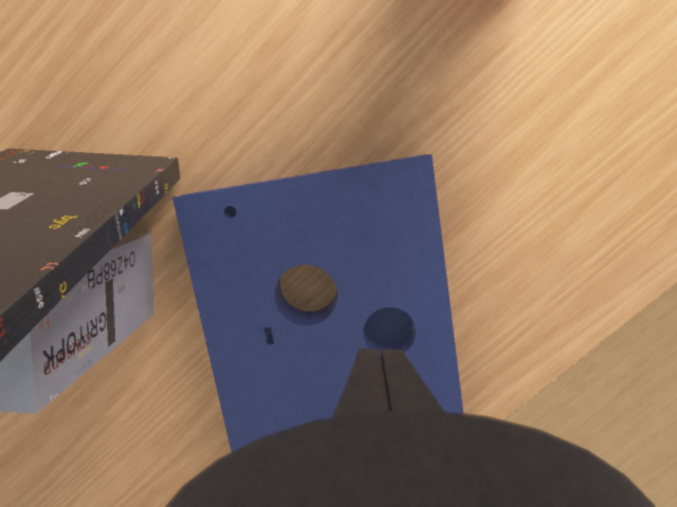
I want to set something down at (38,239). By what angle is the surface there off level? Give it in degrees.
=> 74 deg
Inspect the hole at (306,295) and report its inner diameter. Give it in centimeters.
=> 4.4 cm
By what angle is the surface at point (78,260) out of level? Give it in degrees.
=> 90 deg
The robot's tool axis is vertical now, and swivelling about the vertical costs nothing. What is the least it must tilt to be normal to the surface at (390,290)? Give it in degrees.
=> 0 deg
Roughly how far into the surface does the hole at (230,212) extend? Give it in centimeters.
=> 0.9 cm
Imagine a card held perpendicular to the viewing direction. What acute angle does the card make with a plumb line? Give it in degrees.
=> 79 deg
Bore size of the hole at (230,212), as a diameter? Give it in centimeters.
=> 0.9 cm
